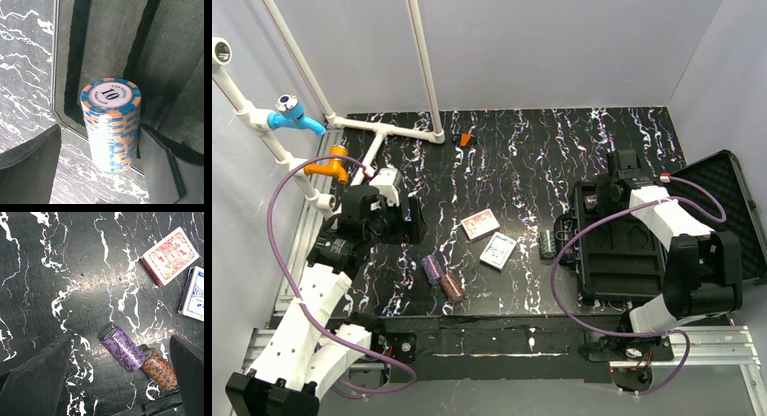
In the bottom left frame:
Does the red deck at (169, 255) fit in 100 millimetres of space side to side?
Options: Yes | No
Answer:
Yes
The blue deck at (201, 293) — depth?
Options: 337 millimetres | 163 millimetres
Answer:
337 millimetres
